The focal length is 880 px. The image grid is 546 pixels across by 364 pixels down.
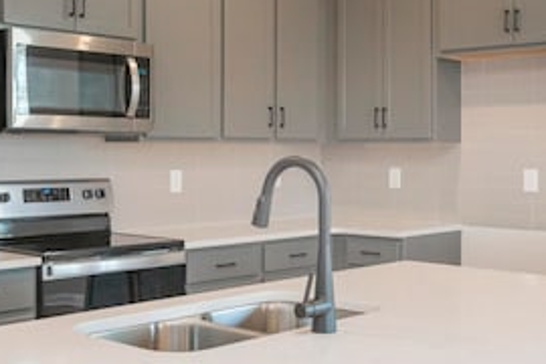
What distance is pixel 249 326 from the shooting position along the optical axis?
7.42 ft

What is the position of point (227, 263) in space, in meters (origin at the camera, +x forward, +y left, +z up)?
(3.98, 0.21, -0.37)

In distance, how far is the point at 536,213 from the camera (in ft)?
14.4

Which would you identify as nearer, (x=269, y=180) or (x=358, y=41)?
(x=269, y=180)

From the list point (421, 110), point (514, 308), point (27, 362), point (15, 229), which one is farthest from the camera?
point (421, 110)

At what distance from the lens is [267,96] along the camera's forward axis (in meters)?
4.54

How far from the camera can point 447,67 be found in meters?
4.59

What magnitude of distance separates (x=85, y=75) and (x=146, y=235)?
2.74ft

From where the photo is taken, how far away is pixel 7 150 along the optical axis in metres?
3.77

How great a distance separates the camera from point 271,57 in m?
4.56

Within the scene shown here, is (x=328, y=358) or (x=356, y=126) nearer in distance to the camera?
(x=328, y=358)

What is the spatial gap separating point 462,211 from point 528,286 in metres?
2.34

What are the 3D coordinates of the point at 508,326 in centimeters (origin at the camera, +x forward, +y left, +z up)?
(186, -50, -31)

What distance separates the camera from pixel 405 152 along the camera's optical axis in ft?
16.3

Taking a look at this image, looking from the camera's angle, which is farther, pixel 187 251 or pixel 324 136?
pixel 324 136

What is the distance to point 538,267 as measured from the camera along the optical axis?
14.2 feet

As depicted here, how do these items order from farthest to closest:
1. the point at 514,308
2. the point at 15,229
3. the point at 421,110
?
the point at 421,110 > the point at 15,229 > the point at 514,308

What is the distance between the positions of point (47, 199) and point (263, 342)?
7.82ft

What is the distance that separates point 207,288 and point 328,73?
1583 mm

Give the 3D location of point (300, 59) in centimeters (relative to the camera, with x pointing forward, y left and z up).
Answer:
(472, -15, 66)

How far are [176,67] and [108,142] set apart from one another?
1.60 feet

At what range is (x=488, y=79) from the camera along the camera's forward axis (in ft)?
15.1

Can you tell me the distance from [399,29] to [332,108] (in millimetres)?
605
